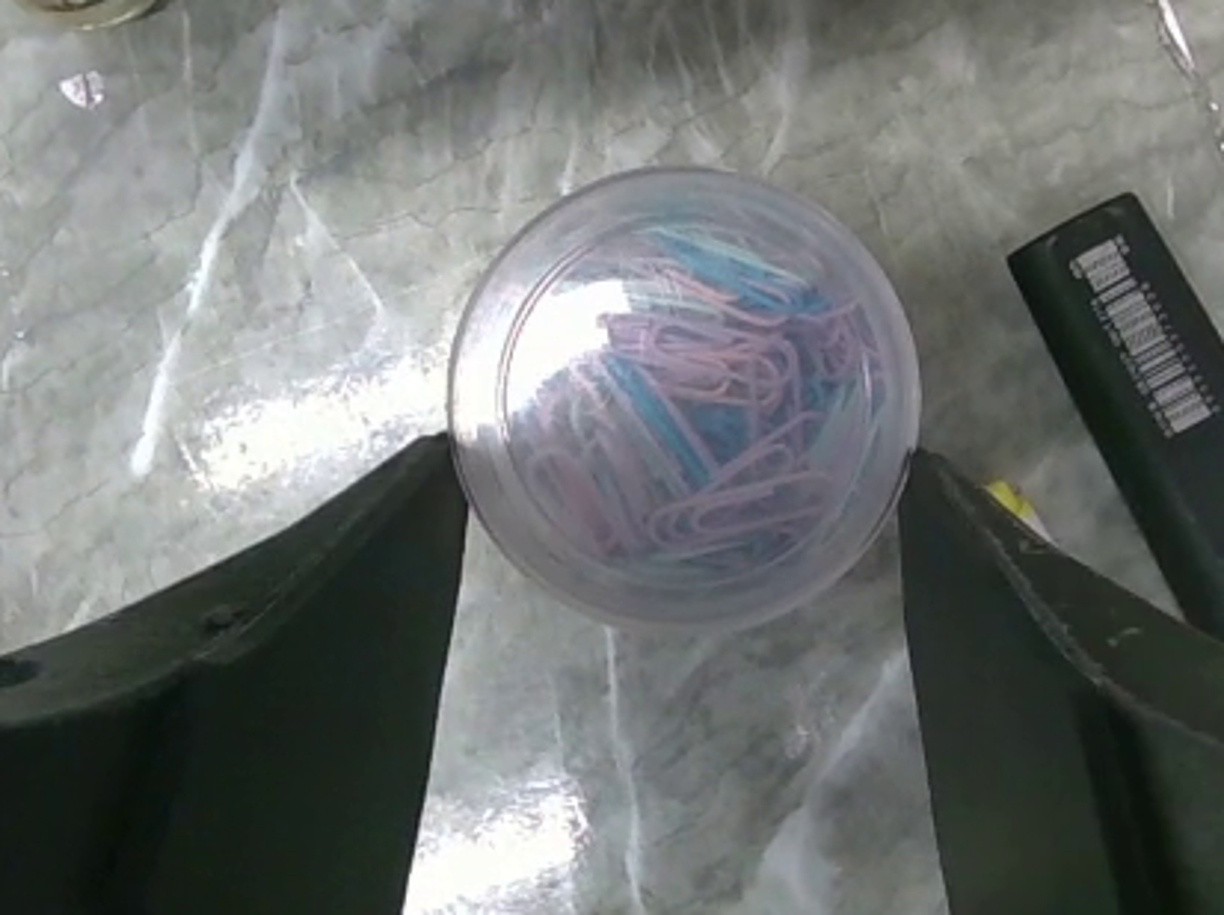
- Work out how far the pot is from the camera's viewpoint.
- Roughly 14.4 centimeters.
- How wide must the gripper open to fit around the pot?
- Roughly 6.0 centimeters.
- What is the distance between the pot near [683, 395] and the black highlighter near [1183, 433], measured point to point?
- Roughly 8.8 centimeters.
